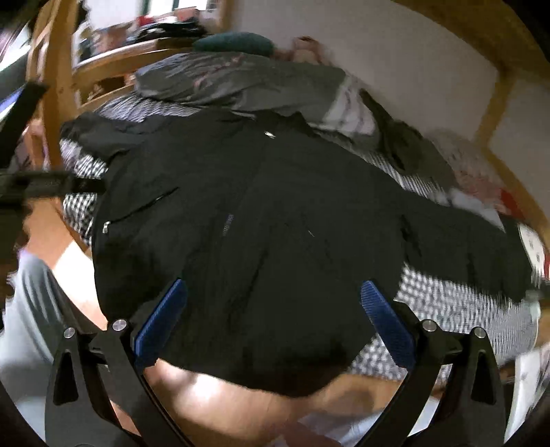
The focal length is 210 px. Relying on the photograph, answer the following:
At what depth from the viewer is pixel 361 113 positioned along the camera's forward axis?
62.4 centimetres

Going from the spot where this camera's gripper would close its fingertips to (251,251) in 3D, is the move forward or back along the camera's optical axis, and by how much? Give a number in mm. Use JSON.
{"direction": "forward", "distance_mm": 153}

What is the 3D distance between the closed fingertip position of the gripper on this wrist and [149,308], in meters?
0.077

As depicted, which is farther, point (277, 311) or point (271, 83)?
point (271, 83)

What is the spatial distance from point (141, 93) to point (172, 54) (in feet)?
1.020

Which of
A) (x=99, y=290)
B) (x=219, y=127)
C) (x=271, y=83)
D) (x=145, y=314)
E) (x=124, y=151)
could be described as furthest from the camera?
(x=271, y=83)

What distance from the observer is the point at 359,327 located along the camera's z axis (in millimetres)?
257

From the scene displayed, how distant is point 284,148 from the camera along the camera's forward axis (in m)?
0.448

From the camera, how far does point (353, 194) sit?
0.371 metres

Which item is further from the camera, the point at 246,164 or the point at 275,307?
the point at 246,164

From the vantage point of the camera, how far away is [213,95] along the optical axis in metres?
0.606

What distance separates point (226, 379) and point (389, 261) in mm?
316

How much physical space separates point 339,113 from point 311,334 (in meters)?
0.638

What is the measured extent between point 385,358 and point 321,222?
0.270 m

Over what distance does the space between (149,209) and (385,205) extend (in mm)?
420

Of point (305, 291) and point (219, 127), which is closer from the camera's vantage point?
point (305, 291)

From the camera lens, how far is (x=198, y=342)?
9.69 inches

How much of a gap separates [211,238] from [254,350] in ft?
0.547

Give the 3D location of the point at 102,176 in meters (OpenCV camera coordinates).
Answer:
(-0.355, -0.096, 0.321)

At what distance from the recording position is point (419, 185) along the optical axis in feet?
1.763

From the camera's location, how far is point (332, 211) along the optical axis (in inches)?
13.16

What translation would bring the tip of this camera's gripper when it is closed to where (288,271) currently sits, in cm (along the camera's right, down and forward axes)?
(1.7, 3.0, 15.3)

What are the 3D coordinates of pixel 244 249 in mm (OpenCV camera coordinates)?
(-40, 36, 281)

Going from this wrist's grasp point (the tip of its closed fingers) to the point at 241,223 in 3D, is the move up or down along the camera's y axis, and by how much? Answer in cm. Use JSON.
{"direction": "up", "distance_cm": 3.6}

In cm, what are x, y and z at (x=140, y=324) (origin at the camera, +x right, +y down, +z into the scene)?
(-5.6, 4.3, 6.8)

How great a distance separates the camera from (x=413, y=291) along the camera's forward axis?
288 mm

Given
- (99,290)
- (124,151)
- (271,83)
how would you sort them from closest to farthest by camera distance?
(99,290) → (124,151) → (271,83)
